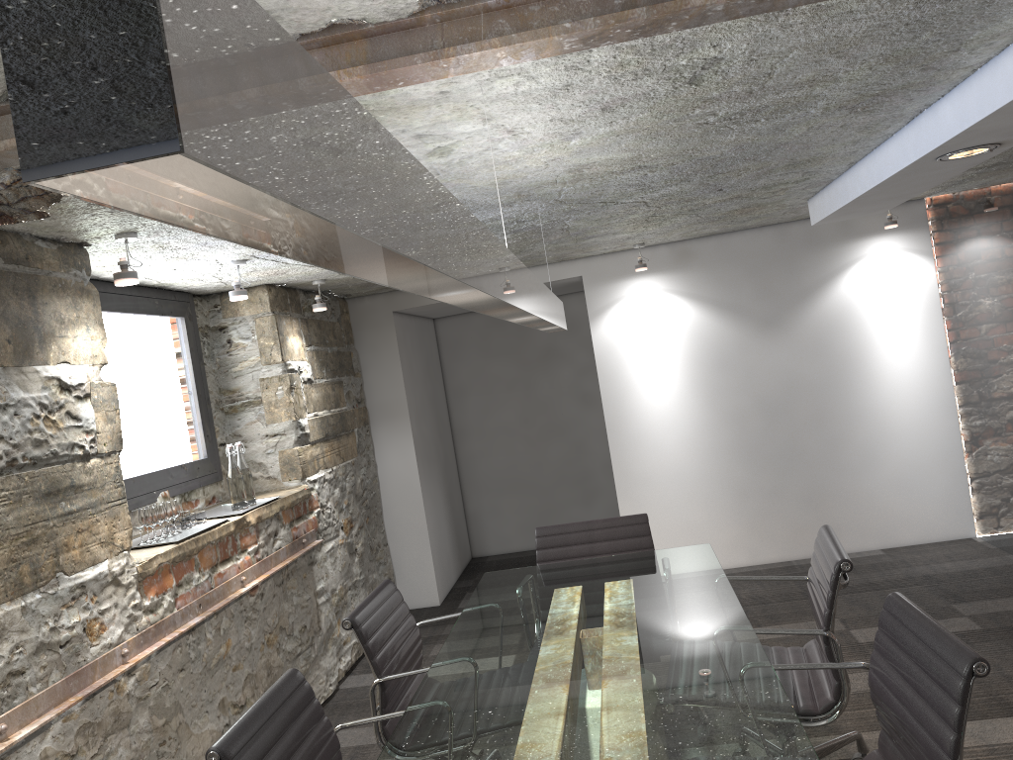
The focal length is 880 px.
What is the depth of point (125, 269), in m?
2.845
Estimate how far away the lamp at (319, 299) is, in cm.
478.3
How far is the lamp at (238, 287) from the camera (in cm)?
374.8
